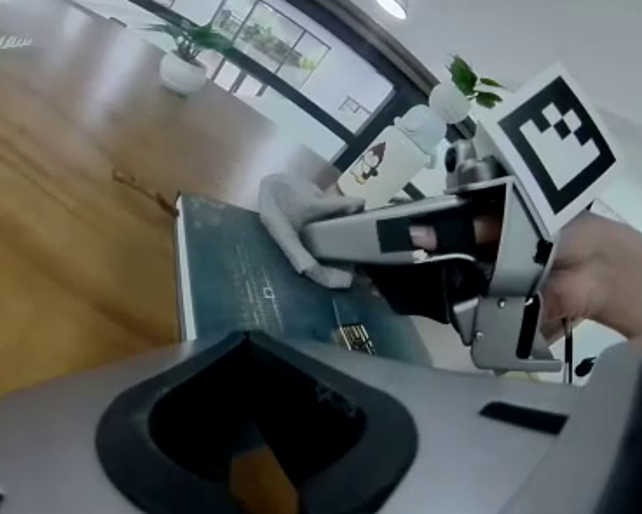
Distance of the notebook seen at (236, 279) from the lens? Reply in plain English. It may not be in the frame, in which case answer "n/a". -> Depth: 0.134 m.
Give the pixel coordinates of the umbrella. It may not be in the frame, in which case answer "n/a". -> n/a
